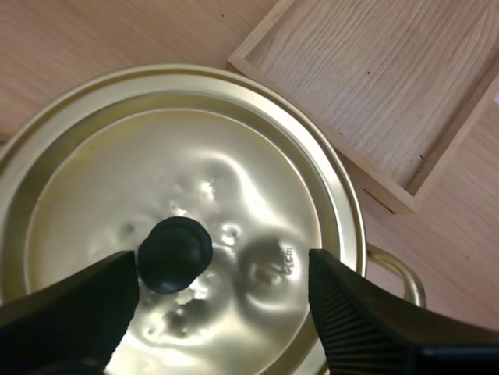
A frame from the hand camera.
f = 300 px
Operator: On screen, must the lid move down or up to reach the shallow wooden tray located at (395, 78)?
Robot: up
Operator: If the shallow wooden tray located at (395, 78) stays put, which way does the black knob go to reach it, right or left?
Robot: right
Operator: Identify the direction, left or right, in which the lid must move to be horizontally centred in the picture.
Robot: right
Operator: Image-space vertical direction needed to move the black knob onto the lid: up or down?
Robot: up
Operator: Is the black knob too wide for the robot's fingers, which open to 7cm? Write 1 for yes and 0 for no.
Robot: 0
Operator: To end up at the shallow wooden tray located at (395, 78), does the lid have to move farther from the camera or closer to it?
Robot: farther
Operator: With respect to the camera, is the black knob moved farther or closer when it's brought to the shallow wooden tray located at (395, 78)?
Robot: farther
